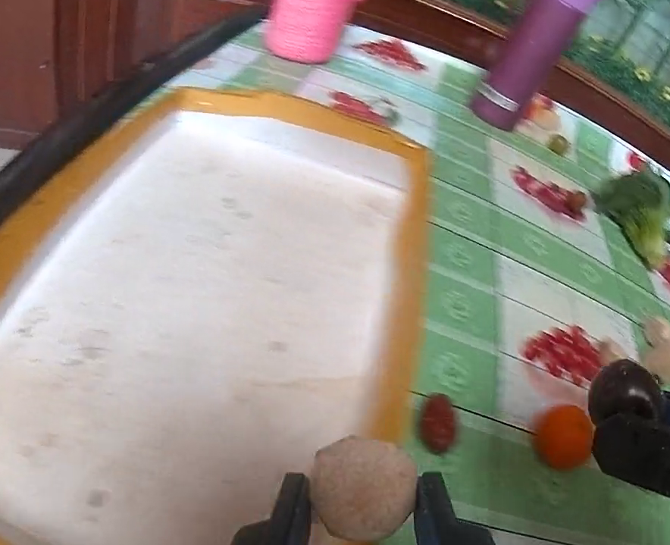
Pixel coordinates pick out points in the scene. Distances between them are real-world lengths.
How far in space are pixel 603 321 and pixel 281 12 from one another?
1.361ft

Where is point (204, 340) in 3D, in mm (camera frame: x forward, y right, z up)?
(211, -62, -30)

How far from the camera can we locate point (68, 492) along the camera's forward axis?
0.15 m

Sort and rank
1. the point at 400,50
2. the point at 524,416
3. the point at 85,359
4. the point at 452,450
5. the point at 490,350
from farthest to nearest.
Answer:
the point at 400,50 > the point at 490,350 > the point at 524,416 > the point at 452,450 > the point at 85,359

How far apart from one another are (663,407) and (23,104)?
1.71m

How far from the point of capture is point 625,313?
0.34m

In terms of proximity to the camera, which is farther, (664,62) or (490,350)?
(664,62)

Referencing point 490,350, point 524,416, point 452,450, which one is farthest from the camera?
point 490,350

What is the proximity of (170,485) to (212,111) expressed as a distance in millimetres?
257

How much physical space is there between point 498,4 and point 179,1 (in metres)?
0.87

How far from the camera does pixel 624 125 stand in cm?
114.0

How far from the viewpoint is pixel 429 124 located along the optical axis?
0.44 meters

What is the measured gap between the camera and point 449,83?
21.67 inches

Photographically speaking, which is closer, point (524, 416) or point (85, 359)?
point (85, 359)

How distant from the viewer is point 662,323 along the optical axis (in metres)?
0.31

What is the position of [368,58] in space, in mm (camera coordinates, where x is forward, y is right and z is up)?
(529, 37, 265)

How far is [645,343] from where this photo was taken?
31.9cm

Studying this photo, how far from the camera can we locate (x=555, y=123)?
1.808 ft

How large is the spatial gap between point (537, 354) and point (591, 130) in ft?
1.45

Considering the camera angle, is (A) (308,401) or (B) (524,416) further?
(B) (524,416)

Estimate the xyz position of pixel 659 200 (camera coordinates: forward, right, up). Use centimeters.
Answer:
(39.5, 33.0, 9.2)

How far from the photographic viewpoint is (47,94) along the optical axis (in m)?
1.20

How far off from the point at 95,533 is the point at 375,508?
11.4 cm
